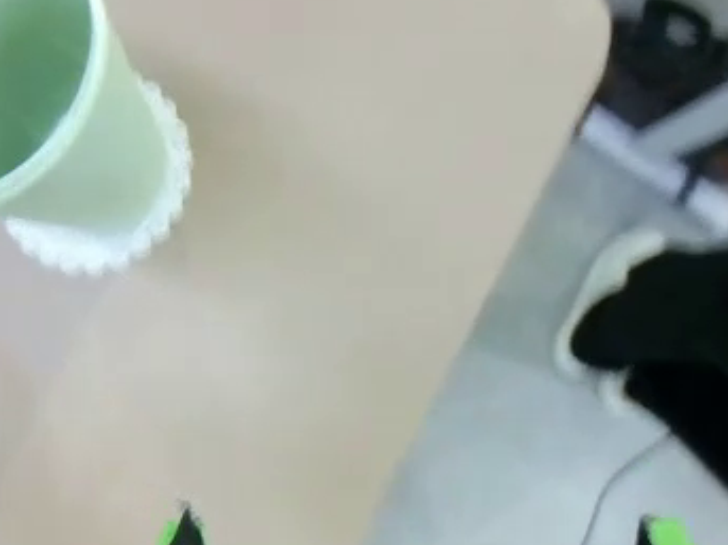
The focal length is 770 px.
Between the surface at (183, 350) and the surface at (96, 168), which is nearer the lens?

Of the two, the surface at (96, 168) and the surface at (183, 350), the one nearest the camera is the surface at (96, 168).

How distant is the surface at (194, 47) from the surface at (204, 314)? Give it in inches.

The distance from the surface at (204, 314) to the surface at (194, 47) is 5.0 in.

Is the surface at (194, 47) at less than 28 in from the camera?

Yes

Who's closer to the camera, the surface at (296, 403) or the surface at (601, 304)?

In this photo, of the surface at (296, 403) and the surface at (601, 304), the one closer to the camera is the surface at (296, 403).

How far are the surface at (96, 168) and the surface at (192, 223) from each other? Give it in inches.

In the real scene, the surface at (96, 168) and the surface at (192, 223) are separated by 4.7 in, point to point.

